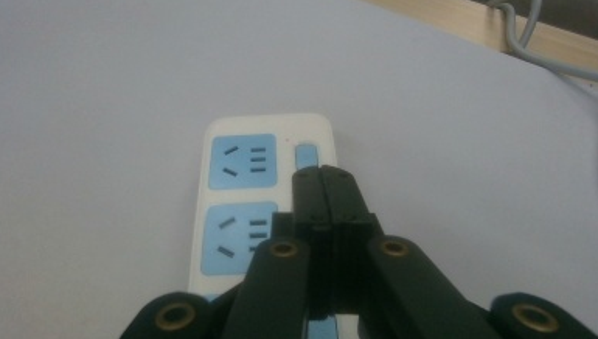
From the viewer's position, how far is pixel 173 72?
0.256 m

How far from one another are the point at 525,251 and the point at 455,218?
1.48 inches

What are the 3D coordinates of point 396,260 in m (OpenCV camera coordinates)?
(0.020, 0.018, 0.069)

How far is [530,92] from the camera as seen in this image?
0.813ft

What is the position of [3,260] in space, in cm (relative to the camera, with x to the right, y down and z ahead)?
(-15.7, 4.8, 17.4)

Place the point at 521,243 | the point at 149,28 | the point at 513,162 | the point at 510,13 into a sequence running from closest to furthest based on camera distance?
the point at 521,243 → the point at 513,162 → the point at 149,28 → the point at 510,13

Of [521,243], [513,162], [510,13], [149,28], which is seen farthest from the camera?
[510,13]

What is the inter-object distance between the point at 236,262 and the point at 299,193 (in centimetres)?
6.6

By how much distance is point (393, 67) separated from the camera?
0.261 m

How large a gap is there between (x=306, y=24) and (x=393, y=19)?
3.01 inches

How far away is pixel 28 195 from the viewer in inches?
7.71

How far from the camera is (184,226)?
0.612ft

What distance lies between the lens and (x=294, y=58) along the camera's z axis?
0.874 ft

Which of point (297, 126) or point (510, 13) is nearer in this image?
point (297, 126)

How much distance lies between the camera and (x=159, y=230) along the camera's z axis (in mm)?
185

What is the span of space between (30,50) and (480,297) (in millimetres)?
365

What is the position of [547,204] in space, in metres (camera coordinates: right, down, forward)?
(0.143, 0.020, 0.197)

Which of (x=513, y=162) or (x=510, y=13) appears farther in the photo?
(x=510, y=13)

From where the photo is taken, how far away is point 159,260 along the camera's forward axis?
0.576 ft

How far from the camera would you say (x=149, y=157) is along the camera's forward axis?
212 millimetres

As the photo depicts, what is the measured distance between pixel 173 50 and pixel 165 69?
2.3 centimetres

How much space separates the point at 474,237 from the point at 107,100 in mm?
255
